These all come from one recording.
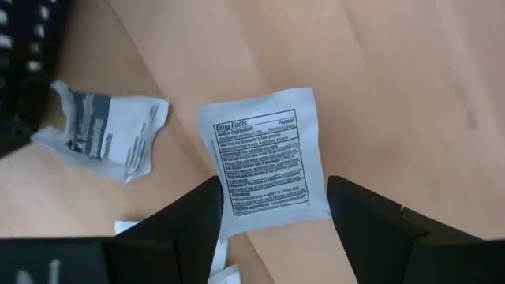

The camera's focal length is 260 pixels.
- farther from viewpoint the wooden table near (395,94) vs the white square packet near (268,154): wooden table
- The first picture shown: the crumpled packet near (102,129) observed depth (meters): 0.116
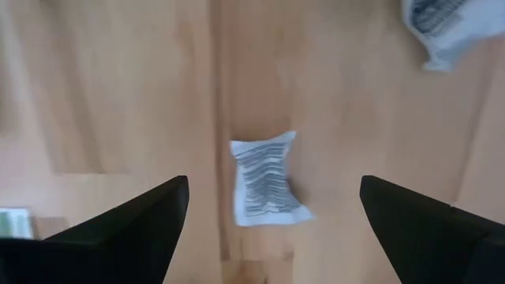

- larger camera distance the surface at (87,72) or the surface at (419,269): surface at (87,72)
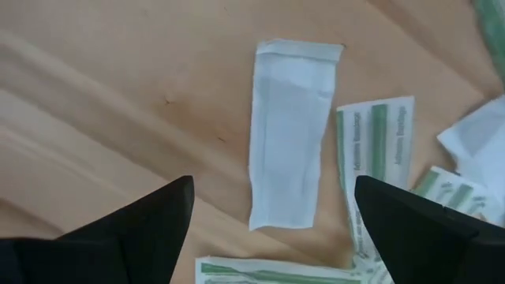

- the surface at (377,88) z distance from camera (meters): 0.109
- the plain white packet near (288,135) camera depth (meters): 0.113
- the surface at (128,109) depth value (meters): 0.106
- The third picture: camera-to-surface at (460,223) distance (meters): 0.065
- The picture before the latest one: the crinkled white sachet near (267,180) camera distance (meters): 0.136
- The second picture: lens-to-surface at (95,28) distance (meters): 0.118
